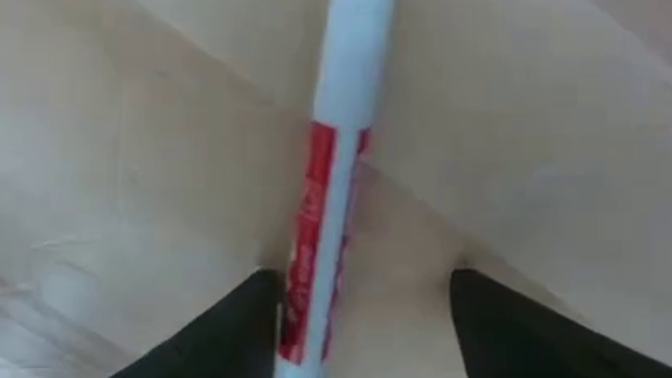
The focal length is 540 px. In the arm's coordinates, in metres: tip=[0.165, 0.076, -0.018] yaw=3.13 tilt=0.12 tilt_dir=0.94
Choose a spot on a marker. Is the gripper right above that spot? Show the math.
Marker: pixel (322, 210)
Going straight down, the gripper lands at: (367, 285)
Error right in the image ≈ -0.009 m
Error up in the image ≈ 0.023 m
Image right, in the arm's axes = (cos(yaw), sin(yaw)) = (cos(3.13), sin(3.13)) = (-1.000, 0.012)
Image up, in the arm's axes = (-sin(yaw), cos(yaw)) = (-0.012, -1.000)
Move = error right × image right + error up × image up = -0.009 × (-1.000, 0.012) + 0.023 × (-0.012, -1.000) = (0.009, -0.023) m
Target = tip + move = (0.165, 0.076) + (0.009, -0.023) = (0.174, 0.053) m
Length of the move = √(0.009² + (-0.023)²) = 0.025 m
Lined up (within 0.02 m)? 0.025 ≥ 0.02, so no
